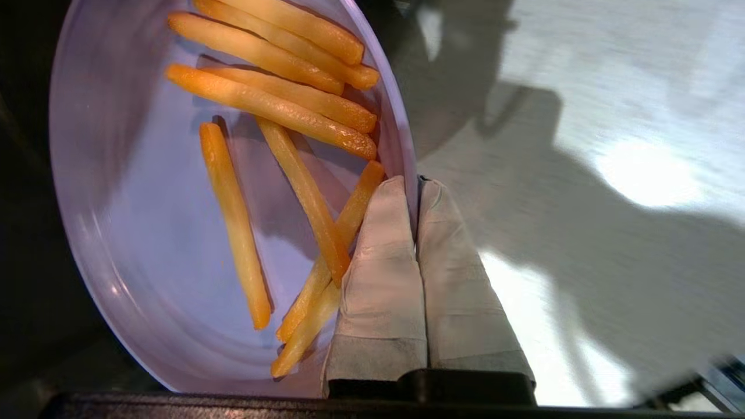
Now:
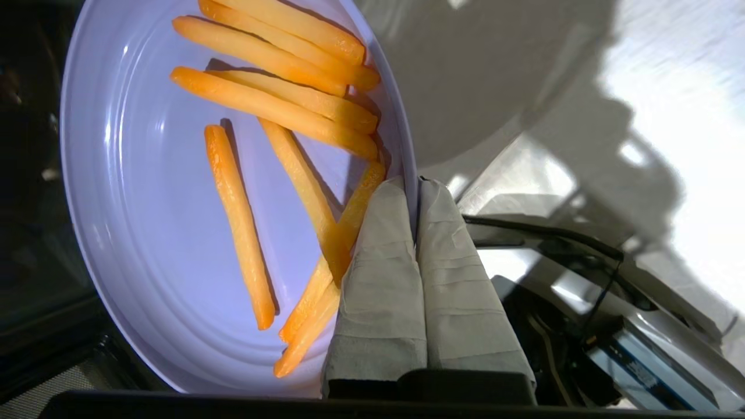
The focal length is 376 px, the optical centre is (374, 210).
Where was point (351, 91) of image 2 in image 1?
moved
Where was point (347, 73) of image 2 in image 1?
moved
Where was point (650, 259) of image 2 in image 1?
out of view
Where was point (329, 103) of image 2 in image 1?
moved
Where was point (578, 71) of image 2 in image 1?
out of view
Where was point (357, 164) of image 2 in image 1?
moved
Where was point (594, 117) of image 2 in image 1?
out of view
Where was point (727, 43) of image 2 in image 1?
out of view
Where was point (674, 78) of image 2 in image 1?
out of view
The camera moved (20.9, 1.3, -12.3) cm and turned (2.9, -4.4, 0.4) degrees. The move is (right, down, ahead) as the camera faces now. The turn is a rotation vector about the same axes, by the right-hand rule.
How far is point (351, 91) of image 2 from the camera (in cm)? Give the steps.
In image 1: it moved, so can't triangulate
Estimated depth: about 13.9 cm
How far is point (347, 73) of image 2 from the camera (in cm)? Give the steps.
In image 1: it moved, so can't triangulate
Estimated depth: about 13.4 cm
